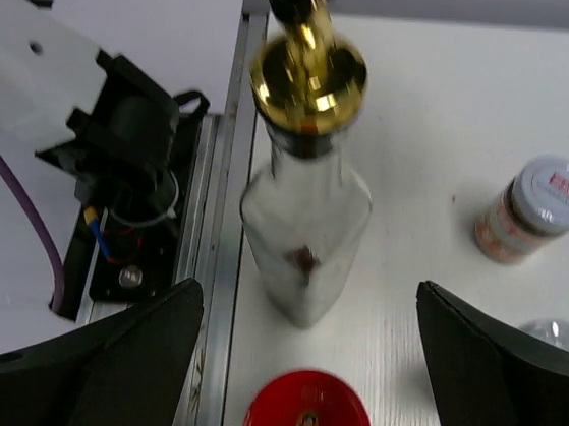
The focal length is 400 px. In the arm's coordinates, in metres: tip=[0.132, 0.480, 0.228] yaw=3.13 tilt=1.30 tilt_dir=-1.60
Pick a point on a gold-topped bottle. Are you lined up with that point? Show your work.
Gold-topped bottle: at (306, 203)
Going straight down, the gripper lands at: (302, 361)
Gap right in the picture ≈ -0.002 m
Gap up in the picture ≈ 0.044 m
Picture right, in the arm's axes = (cos(yaw), sin(yaw)) = (cos(3.13), sin(3.13)) = (-1.000, 0.012)
Picture up, in the arm's axes = (-sin(yaw), cos(yaw)) = (-0.012, -1.000)
Move = gap right × picture right + gap up × picture up = -0.002 × (-1.000, 0.012) + 0.044 × (-0.012, -1.000) = (0.001, -0.044) m
New position = tip + move = (0.132, 0.480) + (0.001, -0.044) = (0.133, 0.436) m
Distance to move = √(0.001² + (-0.044)²) = 0.044 m
Lined up (within 0.02 m)? 0.044 ≥ 0.02, so no
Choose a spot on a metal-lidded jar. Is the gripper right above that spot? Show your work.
Metal-lidded jar: at (551, 198)
Going straight down, the gripper lands at: (302, 361)
Gap right in the picture ≈ 0.185 m
Gap up in the picture ≈ 0.110 m
Picture right, in the arm's axes = (cos(yaw), sin(yaw)) = (cos(3.13), sin(3.13)) = (-1.000, 0.012)
Picture up, in the arm's axes = (-sin(yaw), cos(yaw)) = (-0.012, -1.000)
Move = gap right × picture right + gap up × picture up = 0.185 × (-1.000, 0.012) + 0.110 × (-0.012, -1.000) = (-0.186, -0.108) m
New position = tip + move = (0.132, 0.480) + (-0.186, -0.108) = (-0.054, 0.372) m
Distance to move = √((-0.186)² + (-0.108)²) = 0.215 m
Lined up (within 0.02 m)? 0.215 ≥ 0.02, so no
